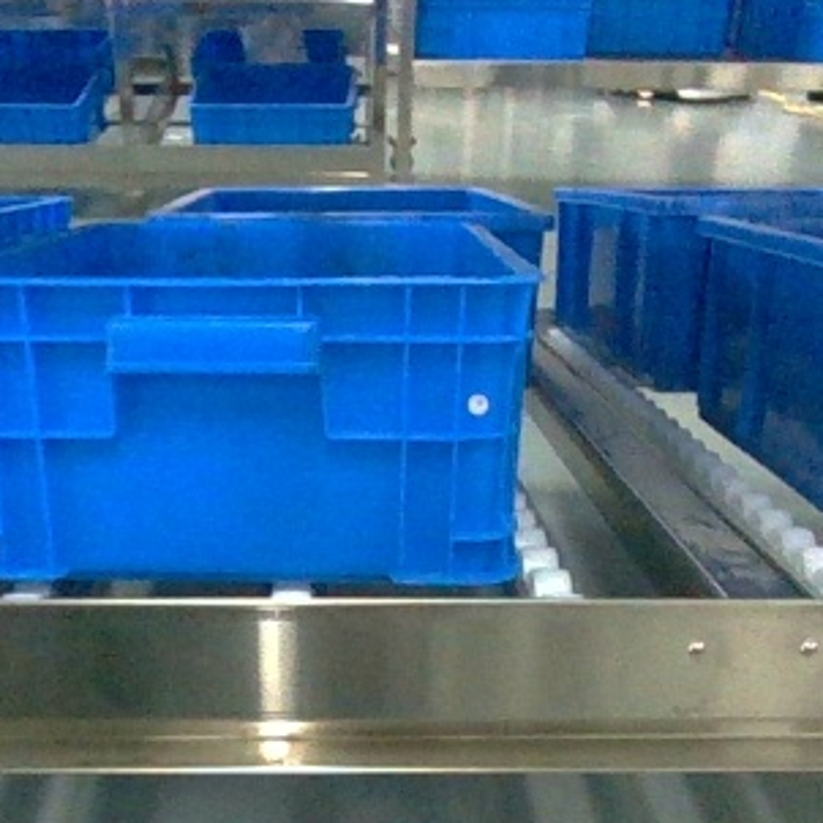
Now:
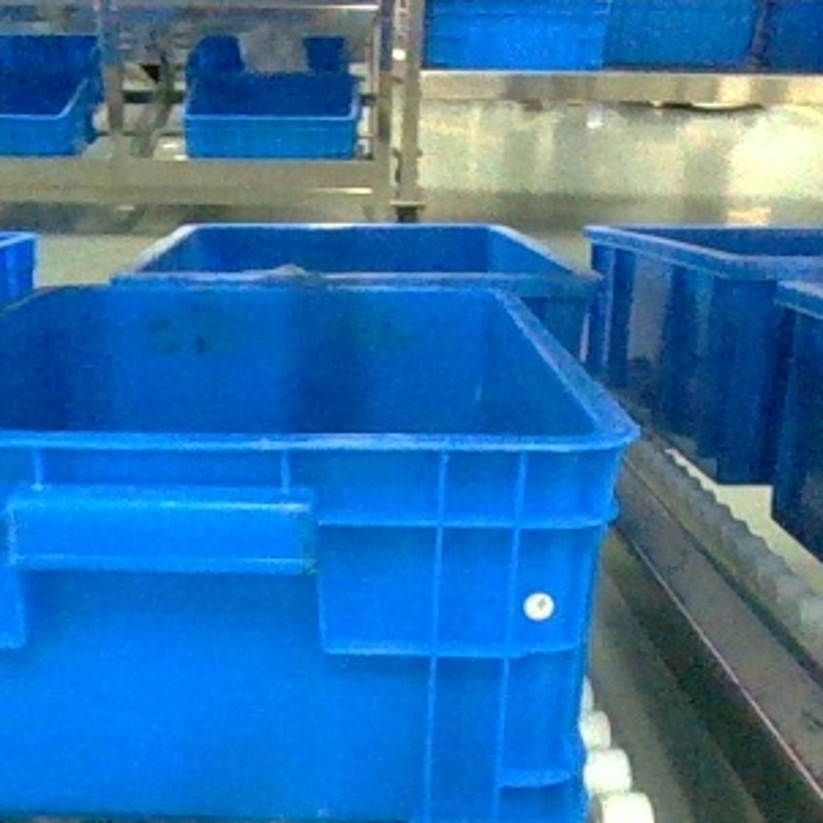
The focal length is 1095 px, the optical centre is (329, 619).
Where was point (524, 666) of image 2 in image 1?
[469, 449]
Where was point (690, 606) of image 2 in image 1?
[615, 461]
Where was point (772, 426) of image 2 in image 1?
[696, 340]
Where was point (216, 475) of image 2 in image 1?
[250, 306]
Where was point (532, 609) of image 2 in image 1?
[473, 406]
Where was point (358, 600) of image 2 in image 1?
[349, 399]
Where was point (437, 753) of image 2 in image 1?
[407, 518]
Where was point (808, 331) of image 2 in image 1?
[720, 255]
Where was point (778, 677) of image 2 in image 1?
[673, 498]
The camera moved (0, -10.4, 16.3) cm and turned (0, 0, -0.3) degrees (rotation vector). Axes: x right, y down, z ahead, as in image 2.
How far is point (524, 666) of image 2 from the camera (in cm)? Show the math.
Match in image 1: (469, 449)
Lens distortion: small
Without the rotation = (469, 449) rotated by (0, 0, 0.3) degrees = (470, 450)
Parallax in y = 450 − 666 = -216 px
Pixels from centre = 450 − 619 = -169 px
Depth = (focal length × move down − pixels from centre × move ahead) ÷ parallax = (1095 × (-10.4) − (-169) × 16.3) ÷ (-216) = (-11388 − (-2754.7)) ÷ (-216) = -8633.3 ÷ (-216) = 40.0 cm
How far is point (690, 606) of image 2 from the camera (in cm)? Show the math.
Match in image 1: (615, 461)
Lens distortion: small
Without the rotation = (615, 461) rotated by (0, 0, 0.3) degrees = (616, 462)
Parallax in y = 462 − 606 = -144 px
Pixels from centre = 462 − 619 = -157 px
Depth = (focal length × move down − pixels from centre × move ahead) ÷ parallax = (1095 × (-10.4) − (-157) × 16.3) ÷ (-144) = (-11388 − (-2559.1)) ÷ (-144) = -8828.9 ÷ (-144) = 61.3 cm
